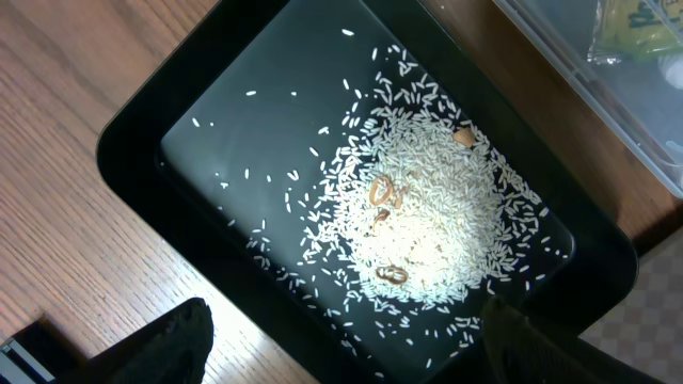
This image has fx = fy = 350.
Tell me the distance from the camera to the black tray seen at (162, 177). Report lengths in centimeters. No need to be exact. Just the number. 23
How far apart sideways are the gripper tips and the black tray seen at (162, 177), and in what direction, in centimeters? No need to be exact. 12 left
